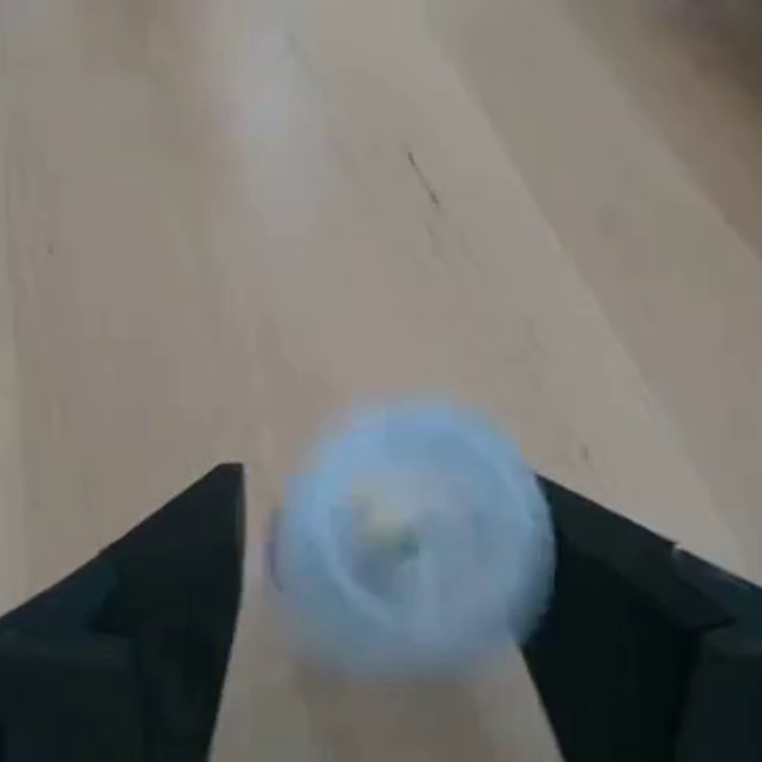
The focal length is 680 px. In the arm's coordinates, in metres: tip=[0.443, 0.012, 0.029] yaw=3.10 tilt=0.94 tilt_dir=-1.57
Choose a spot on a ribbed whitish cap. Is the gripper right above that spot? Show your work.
Ribbed whitish cap: at (413, 521)
Going straight down, the gripper lands at: (376, 489)
Gap right in the image ≈ 0.003 m
Gap up in the image ≈ -0.012 m
Image right, in the arm's axes = (cos(yaw), sin(yaw)) = (cos(3.10), sin(3.10)) = (-0.999, 0.042)
Image up, in the arm's axes = (-sin(yaw), cos(yaw)) = (-0.042, -0.999)
Move = gap right × image right + gap up × image up = 0.003 × (-0.999, 0.042) + (-0.012) × (-0.042, -0.999) = (-0.002, 0.012) m
New position = tip + move = (0.443, 0.012) + (-0.002, 0.012) = (0.441, 0.024) m
Length of the move = √((-0.002)² + 0.012²) = 0.012 m
Lined up (within 0.02 m)? 0.012 < 0.02, so yes
